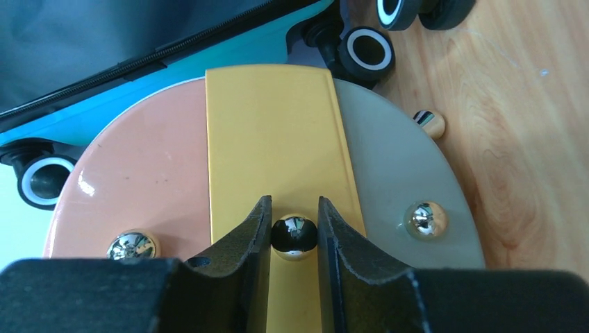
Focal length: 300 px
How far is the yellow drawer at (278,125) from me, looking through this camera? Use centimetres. 18 cm
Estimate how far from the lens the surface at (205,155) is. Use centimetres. 17 cm
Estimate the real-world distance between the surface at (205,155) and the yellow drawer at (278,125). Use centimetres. 4 cm
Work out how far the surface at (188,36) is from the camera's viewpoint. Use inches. 9 in
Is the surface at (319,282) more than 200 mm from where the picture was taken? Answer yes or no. No
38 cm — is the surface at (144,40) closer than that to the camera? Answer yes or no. Yes
